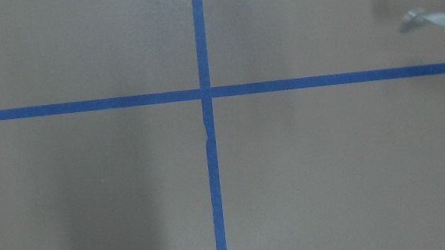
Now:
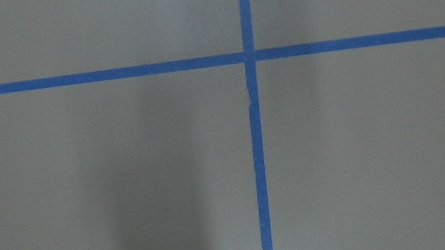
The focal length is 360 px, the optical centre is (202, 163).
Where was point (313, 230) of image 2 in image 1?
out of view
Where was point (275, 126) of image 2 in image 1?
[231, 161]
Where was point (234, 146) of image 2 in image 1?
[191, 181]
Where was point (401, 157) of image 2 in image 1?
[349, 191]
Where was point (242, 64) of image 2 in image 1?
[199, 100]
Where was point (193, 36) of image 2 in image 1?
[151, 72]
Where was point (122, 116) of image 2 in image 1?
[79, 150]
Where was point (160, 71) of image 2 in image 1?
[118, 105]
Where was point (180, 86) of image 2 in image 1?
[137, 120]
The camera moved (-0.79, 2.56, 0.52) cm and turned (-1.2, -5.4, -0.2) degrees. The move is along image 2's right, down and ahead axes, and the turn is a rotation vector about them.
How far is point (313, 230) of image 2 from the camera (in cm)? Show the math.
Match in image 1: out of view, so can't triangulate
Depth ≈ 33.4 cm
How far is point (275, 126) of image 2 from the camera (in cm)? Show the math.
Match in image 1: (231, 161)
Lens distortion: small
With the camera's turn undone = (231, 161) rotated by (1.2, 5.4, 0.2) degrees = (266, 154)
Shift in y = 154 − 126 = 28 px
Pixels from centre = 154 − 163 = -9 px
Depth = (focal length × move down − pixels from centre × move ahead) / shift = (360 × 2.56 − (-9) × 0.52) / 28 = (921.6 − (-4.68)) / 28 = 926.28 / 28 = 33.1 cm
